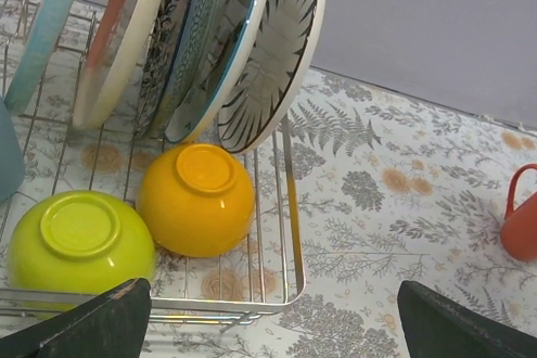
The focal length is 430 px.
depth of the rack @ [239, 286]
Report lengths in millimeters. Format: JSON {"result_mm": 409}
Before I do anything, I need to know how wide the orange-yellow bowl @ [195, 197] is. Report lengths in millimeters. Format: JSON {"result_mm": 102}
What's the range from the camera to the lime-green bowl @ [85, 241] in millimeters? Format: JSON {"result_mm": 294}
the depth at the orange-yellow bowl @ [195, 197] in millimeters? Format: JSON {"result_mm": 349}
